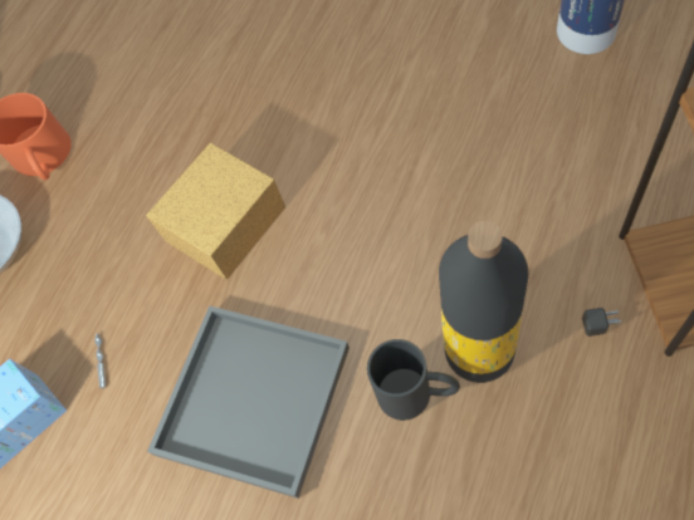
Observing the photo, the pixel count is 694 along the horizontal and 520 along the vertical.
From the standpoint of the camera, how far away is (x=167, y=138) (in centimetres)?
117.0

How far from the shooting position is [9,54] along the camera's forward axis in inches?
50.34

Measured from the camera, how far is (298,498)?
923 millimetres

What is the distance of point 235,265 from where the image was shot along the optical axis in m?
1.057

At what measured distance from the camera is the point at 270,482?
91.2 centimetres

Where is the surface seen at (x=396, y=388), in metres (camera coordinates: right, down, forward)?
(0.061, 0.157, 0.959)

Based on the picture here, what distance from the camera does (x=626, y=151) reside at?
1059 mm

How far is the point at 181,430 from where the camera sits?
3.203 feet

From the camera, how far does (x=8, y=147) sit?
3.629 feet

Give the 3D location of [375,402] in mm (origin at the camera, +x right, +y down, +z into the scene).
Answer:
(35, 173, 959)

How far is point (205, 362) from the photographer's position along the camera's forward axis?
100.9 cm

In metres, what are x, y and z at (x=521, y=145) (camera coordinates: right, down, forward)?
(0.244, -0.161, 1.086)
